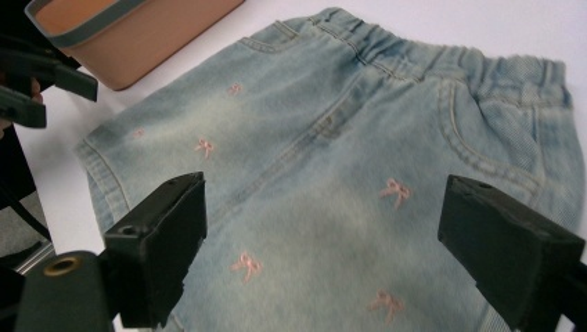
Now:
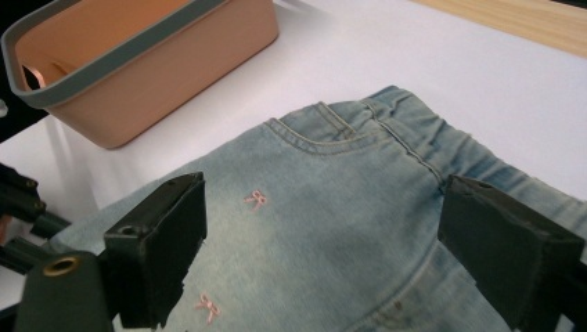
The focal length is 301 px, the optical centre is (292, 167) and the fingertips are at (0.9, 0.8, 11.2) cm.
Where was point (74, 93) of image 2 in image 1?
[88, 36]
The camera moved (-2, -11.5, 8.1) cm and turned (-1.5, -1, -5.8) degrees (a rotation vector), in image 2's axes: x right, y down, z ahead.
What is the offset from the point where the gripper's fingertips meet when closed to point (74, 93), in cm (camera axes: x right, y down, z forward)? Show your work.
In image 1: (88, 36)
Lens distortion: small
Corrected for the turn = (88, 36) rotated by (1.5, 1, 5.8) degrees = (108, 8)
Disparity in y = 8 - 93 = -85 px
Pixels from centre = 8 - 167 = -159 px
Depth = (focal length * move down - pixels from centre * move ahead) / disparity = (301 * (-11.5) - (-159) * 8.1) / (-85) = (-3461.5 - (-1287.9)) / (-85) = -2173.6 / (-85) = 25.6 cm
Right of the camera: about -18.8 cm
Down from the camera: about -6.3 cm
Offset = (right, down, depth) - fingertips = (-18.8, -6.3, 25.6) - (0.9, 0.8, 11.2) = (-19.7, -7.1, 14.4) cm
Would closing now pinch that exact spot? no
